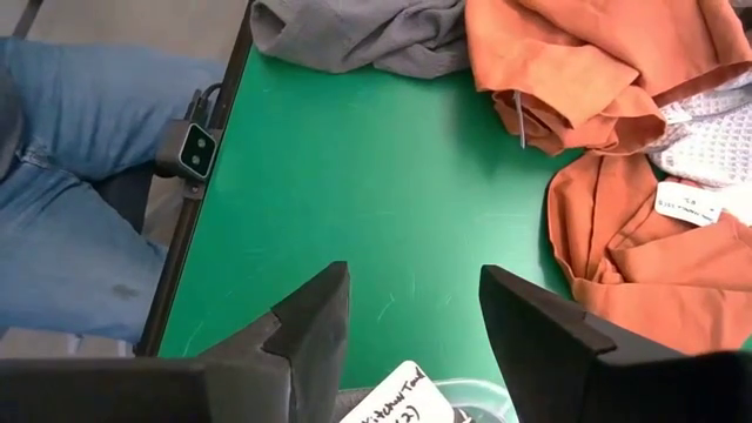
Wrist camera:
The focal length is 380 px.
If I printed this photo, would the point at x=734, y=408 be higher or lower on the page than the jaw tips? In the photo, the point at x=734, y=408 appears lower than the jaw tips.
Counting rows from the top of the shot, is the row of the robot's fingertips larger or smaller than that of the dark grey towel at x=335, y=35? The row number is larger for the robot's fingertips.
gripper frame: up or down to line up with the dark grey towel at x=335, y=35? Move the gripper up.
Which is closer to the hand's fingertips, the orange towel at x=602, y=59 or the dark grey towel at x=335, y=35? That would be the orange towel.
